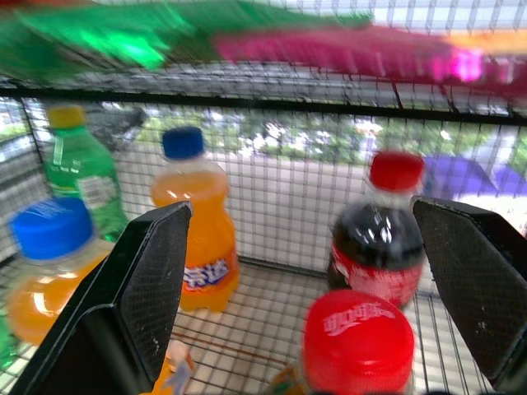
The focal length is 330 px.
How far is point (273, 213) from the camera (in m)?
0.391
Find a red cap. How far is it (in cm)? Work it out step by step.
Position in the image: (396, 172)
Edge pixels: (370, 168), (421, 175)
Size in pixels = sqrt((421 - 370)**2 + (175 - 168)**2) = 51 px
Real size ~ 3.0 cm
Depth = focal length * real size / size in pixels = 330 * 3.0 / 51 = 19.4 cm
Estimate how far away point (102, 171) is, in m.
0.309
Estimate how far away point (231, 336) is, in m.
0.296
